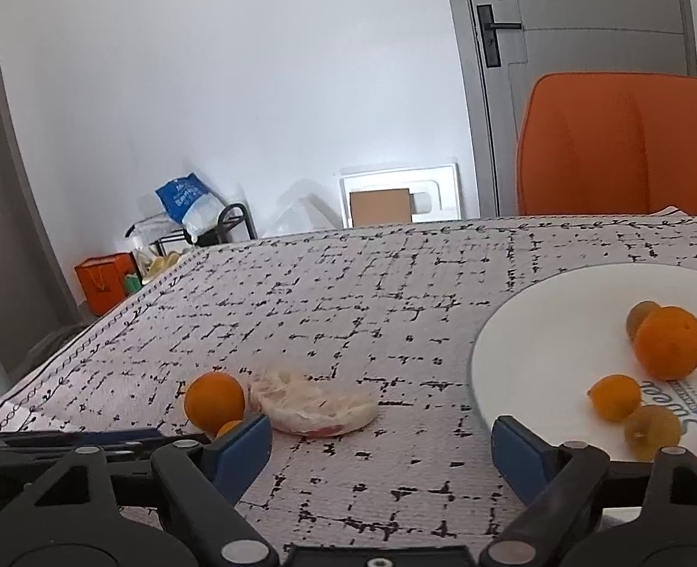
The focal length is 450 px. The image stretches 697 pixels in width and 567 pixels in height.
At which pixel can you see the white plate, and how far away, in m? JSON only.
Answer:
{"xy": [550, 300], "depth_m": 0.257}

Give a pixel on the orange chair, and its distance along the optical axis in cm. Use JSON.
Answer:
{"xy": [647, 147], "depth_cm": 60.9}

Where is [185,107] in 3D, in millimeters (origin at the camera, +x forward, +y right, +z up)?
(1874, -748, 804)

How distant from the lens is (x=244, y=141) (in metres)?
1.871

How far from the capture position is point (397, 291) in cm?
36.9

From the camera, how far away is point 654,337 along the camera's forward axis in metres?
0.198

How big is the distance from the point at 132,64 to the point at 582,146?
204.5 centimetres

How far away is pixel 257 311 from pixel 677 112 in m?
0.719

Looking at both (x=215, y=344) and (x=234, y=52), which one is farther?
(x=234, y=52)

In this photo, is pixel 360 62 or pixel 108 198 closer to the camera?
pixel 360 62

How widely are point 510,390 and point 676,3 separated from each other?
5.650ft

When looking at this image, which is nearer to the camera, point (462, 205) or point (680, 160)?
point (680, 160)

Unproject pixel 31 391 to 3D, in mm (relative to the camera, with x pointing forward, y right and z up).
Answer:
(352, -308, -97)

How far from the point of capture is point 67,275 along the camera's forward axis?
7.990ft

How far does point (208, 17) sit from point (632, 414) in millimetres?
2039

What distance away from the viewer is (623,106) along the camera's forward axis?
1.996ft

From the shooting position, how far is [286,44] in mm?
1618

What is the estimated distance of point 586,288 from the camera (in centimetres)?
25.8

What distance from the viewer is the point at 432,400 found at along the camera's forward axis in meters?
0.248
